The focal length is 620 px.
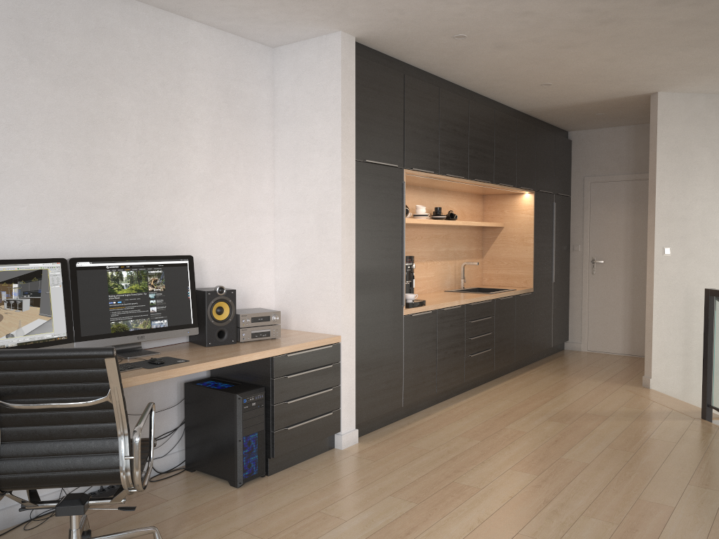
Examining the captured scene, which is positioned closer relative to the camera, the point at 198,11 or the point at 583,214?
the point at 198,11

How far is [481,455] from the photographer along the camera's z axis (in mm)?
3970

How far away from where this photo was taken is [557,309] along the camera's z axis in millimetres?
7377

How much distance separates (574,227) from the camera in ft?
25.1

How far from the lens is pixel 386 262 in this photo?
175 inches

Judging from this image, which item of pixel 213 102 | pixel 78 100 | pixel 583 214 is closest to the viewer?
pixel 78 100

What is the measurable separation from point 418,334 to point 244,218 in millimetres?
1641

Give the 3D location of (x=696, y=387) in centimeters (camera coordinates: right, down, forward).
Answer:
(314, 109, 579)

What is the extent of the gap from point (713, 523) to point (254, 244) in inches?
120

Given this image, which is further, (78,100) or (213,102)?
(213,102)

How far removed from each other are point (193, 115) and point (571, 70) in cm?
295

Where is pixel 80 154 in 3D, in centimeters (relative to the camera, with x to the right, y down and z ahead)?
(-144, -60, 322)

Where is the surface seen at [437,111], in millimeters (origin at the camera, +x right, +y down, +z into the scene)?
(626, -1260, 4977)

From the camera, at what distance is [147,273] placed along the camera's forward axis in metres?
3.40

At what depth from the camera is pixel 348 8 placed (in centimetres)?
356

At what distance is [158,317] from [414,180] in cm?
261

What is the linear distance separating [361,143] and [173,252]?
142 centimetres

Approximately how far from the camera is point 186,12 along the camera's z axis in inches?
143

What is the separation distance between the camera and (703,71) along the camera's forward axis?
4926 mm

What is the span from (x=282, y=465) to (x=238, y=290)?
1.16 meters

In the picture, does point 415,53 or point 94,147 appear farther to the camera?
point 415,53

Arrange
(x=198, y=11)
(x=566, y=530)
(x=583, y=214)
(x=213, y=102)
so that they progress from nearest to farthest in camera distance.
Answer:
(x=566, y=530) < (x=198, y=11) < (x=213, y=102) < (x=583, y=214)

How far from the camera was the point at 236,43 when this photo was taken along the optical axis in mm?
4050
